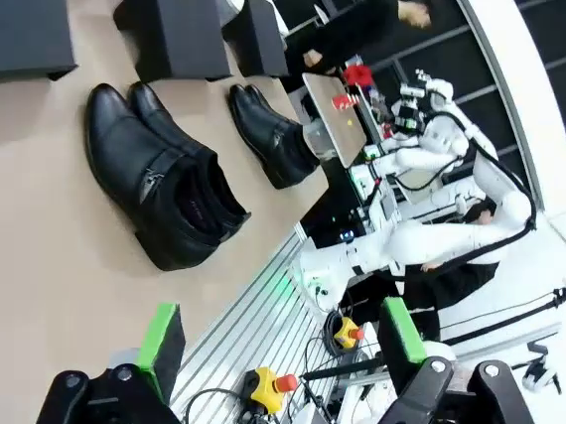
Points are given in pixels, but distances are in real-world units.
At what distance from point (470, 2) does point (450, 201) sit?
8.450 ft

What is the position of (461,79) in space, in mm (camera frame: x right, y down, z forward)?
(2387, -1765, 4197)

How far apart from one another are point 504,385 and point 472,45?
16.625ft

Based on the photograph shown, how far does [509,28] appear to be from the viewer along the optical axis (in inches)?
135.60

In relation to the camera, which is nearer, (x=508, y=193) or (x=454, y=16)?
(x=508, y=193)

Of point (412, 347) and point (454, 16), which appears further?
point (454, 16)

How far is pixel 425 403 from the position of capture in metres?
0.083

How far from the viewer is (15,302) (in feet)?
0.885

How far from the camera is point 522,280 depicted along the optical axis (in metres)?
3.278

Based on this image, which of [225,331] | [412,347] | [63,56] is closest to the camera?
[412,347]

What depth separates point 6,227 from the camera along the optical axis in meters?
0.284

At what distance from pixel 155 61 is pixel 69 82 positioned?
0.539 feet

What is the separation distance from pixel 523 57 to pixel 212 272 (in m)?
4.775

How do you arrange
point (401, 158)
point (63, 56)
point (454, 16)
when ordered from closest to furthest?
point (63, 56) → point (401, 158) → point (454, 16)

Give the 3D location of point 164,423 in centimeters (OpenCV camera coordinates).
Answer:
(-3.1, 5.6, 8.0)

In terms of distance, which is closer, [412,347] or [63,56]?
[412,347]

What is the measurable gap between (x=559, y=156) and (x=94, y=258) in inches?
205.36

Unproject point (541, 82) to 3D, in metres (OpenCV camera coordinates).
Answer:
(3.294, -1.639, 3.538)

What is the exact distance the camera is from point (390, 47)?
174.24 inches

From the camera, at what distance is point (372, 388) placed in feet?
3.646

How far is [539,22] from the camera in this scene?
3.214 m

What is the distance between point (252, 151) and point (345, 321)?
66.7 centimetres

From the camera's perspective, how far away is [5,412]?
215 mm
